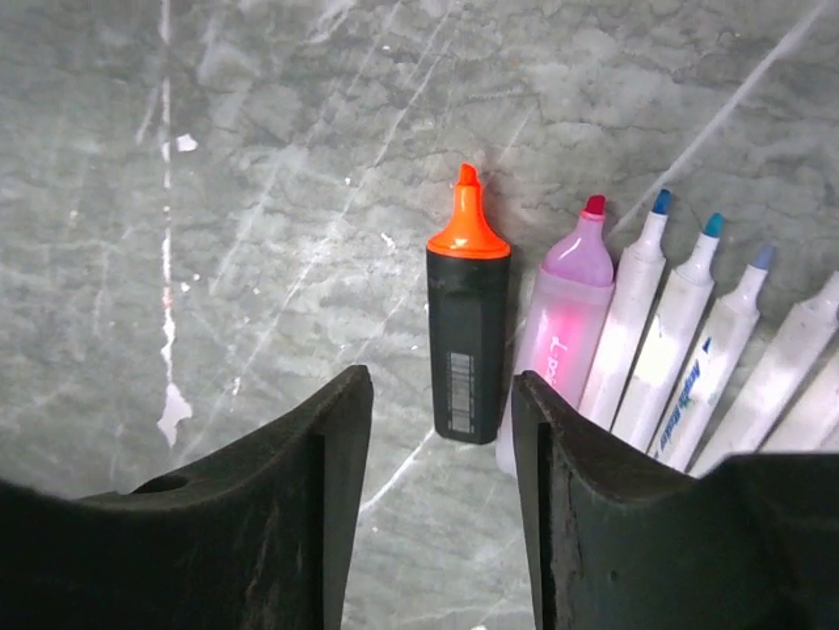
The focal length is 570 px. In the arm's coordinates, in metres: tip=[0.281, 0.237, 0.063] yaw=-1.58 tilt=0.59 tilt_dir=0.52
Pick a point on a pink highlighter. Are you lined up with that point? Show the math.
Pink highlighter: pixel (570, 295)
Where the gripper would land: (486, 326)
Error right in the picture: about 0.026 m
Error up in the picture: about 0.013 m
Picture right, in the arm's axes = (cos(yaw), sin(yaw)) = (cos(-1.58), sin(-1.58)) = (-0.009, -1.000)
Picture up, in the arm's axes = (-sin(yaw), cos(yaw)) = (1.000, -0.009)
Move = error right * picture right + error up * picture up = 0.026 * (-0.009, -1.000) + 0.013 * (1.000, -0.009) = (0.013, -0.026) m
Target = tip + move = (0.281, 0.237) + (0.013, -0.026) = (0.294, 0.211) m
Length of the move = sqrt(0.013^2 + (-0.026)^2) = 0.029 m
Lined up (within 0.02 m)? 0.029 >= 0.02, so no
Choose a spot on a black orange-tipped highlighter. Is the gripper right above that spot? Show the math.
Black orange-tipped highlighter: pixel (467, 250)
Where the gripper would land: (486, 326)
Error right in the picture: about -0.006 m
Error up in the picture: about 0.026 m
Picture right, in the arm's axes = (cos(yaw), sin(yaw)) = (cos(-1.58), sin(-1.58)) = (-0.009, -1.000)
Picture up, in the arm's axes = (-sin(yaw), cos(yaw)) = (1.000, -0.009)
Move = error right * picture right + error up * picture up = -0.006 * (-0.009, -1.000) + 0.026 * (1.000, -0.009) = (0.026, 0.006) m
Target = tip + move = (0.281, 0.237) + (0.026, 0.006) = (0.307, 0.243) m
Length of the move = sqrt(0.026^2 + 0.006^2) = 0.027 m
Lined up (within 0.02 m)? 0.027 >= 0.02, so no
